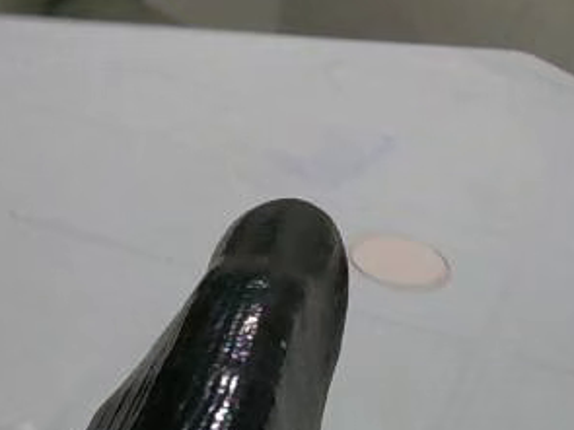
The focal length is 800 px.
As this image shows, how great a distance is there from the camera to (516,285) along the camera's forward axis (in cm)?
36.8

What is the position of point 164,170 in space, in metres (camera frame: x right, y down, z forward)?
(-0.063, -0.024, 0.435)

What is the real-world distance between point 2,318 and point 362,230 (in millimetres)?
170

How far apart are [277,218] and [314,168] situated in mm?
371

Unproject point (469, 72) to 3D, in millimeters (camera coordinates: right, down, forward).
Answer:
(177, -138, 743)

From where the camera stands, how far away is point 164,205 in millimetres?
401

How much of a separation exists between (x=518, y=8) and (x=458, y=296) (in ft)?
2.444

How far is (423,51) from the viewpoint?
2.503ft

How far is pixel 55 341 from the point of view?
0.978 ft

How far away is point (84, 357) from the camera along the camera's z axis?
0.292 m

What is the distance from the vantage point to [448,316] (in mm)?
338

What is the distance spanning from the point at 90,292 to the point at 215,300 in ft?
0.866

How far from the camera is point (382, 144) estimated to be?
0.509 metres

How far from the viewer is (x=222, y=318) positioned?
7.1cm

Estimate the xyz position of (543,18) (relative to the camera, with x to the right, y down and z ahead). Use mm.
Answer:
(324, -249, 950)

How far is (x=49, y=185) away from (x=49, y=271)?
7.7cm

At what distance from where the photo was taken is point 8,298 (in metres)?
0.318
